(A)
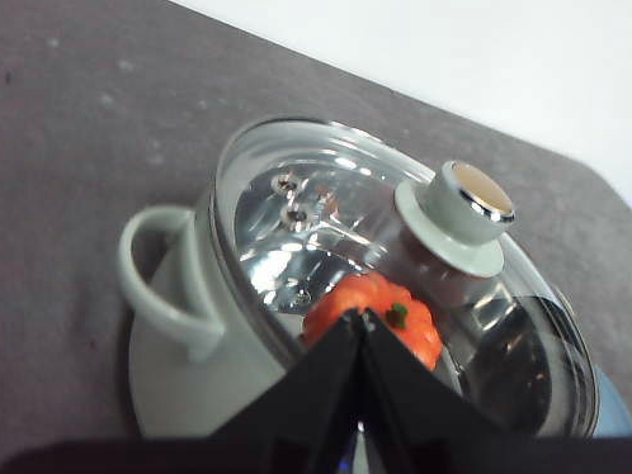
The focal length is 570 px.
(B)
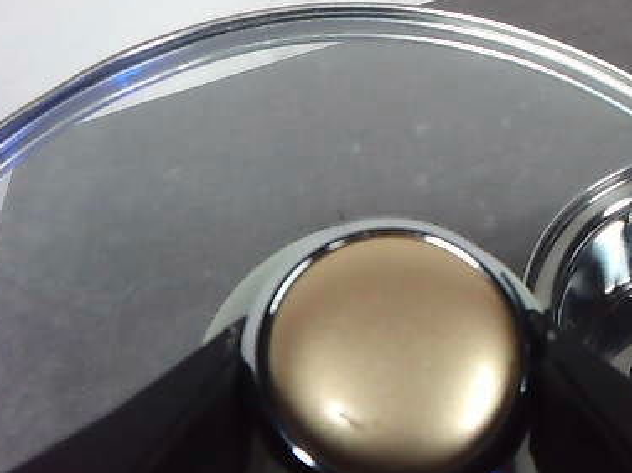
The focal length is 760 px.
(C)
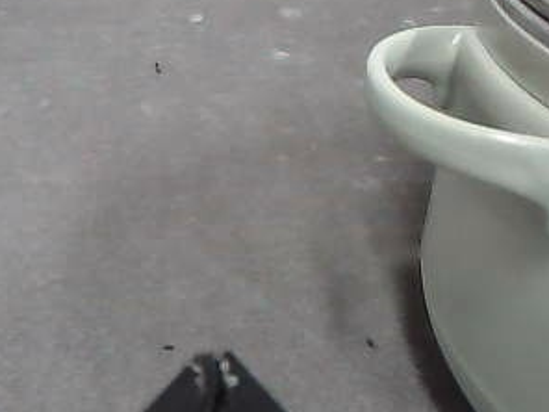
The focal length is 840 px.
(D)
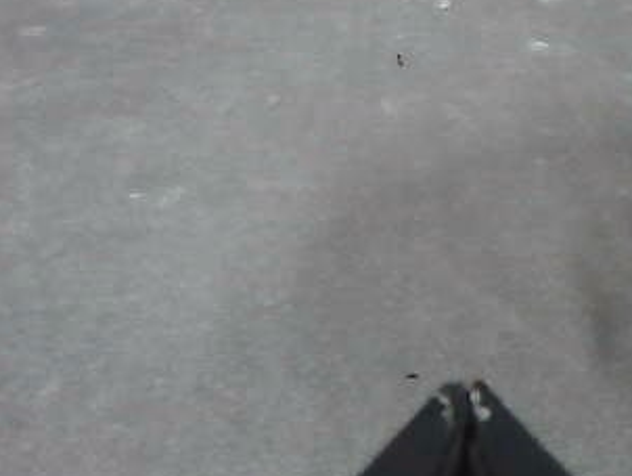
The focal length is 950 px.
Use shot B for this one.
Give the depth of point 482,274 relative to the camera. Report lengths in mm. 110
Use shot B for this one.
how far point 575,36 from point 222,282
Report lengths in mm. 427
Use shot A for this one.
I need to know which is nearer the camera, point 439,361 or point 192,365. point 192,365
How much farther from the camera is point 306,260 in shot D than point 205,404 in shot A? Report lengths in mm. 105
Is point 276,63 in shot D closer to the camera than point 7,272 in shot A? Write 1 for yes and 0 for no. 0
